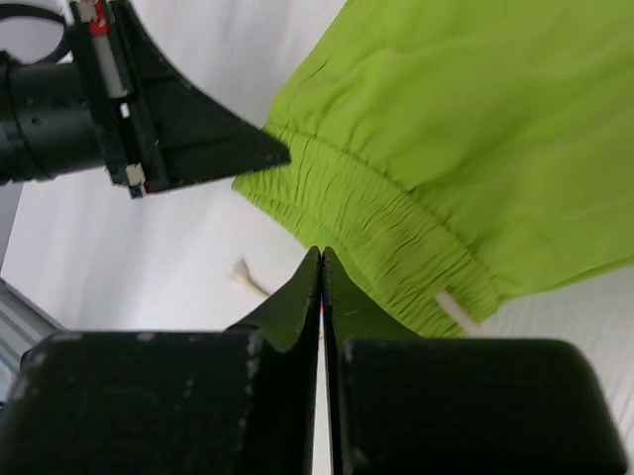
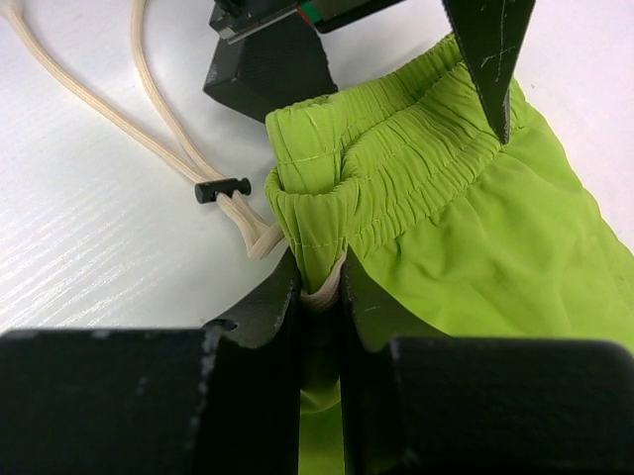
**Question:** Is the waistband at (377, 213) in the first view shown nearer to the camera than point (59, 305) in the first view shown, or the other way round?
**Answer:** waistband at (377, 213) in the first view shown

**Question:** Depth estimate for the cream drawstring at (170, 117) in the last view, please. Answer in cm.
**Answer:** 20.5

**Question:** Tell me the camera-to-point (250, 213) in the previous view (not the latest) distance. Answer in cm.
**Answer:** 33.6

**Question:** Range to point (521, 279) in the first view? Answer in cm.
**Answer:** 20.7

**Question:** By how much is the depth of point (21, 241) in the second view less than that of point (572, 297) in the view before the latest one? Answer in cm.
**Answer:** 4.7

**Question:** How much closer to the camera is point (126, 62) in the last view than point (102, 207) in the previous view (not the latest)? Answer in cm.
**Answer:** 23.0

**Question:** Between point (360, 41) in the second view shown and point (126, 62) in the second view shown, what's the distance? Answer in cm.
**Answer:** 15.9

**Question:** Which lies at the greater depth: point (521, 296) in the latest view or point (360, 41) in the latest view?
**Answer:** point (360, 41) in the latest view

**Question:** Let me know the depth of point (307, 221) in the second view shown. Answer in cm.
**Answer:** 11.8

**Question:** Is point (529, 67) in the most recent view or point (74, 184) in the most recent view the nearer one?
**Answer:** point (74, 184) in the most recent view

